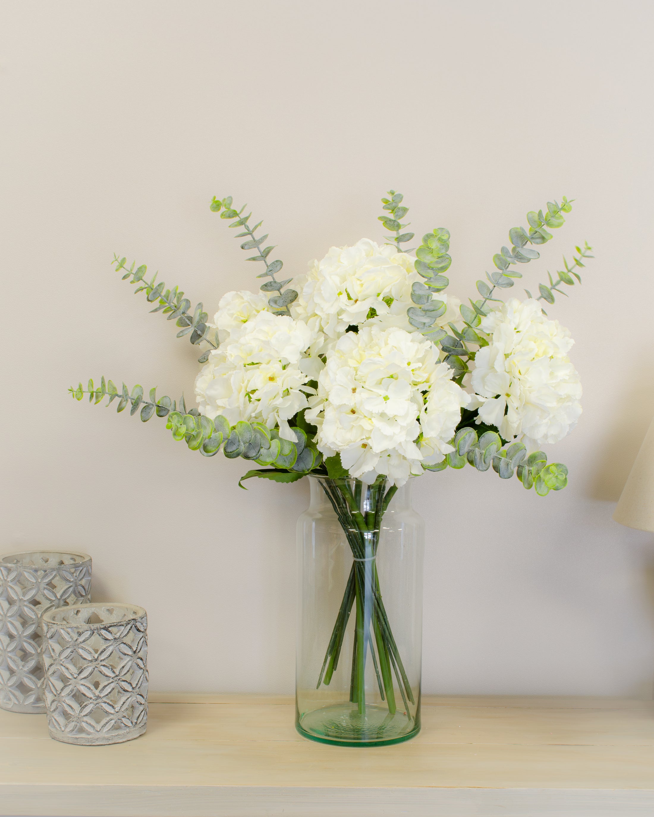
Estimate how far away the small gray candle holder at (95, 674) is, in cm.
84.7
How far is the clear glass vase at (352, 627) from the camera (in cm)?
87.8
